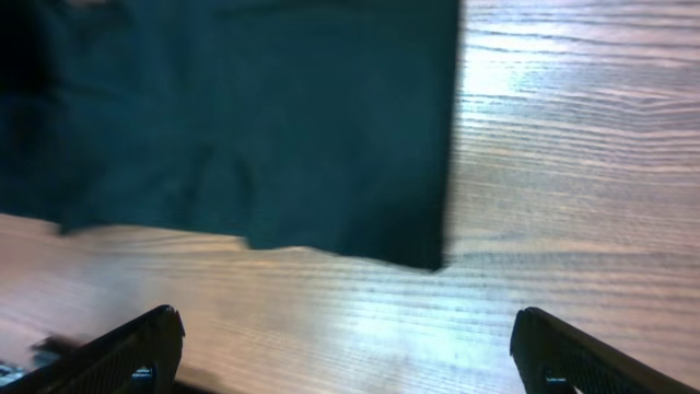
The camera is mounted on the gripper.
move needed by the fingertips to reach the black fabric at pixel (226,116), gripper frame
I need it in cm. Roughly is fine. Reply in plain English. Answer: Expressed in the hand's own frame, the displacement to the black fabric at pixel (226,116) is 10 cm to the left, 1 cm up and 21 cm forward.
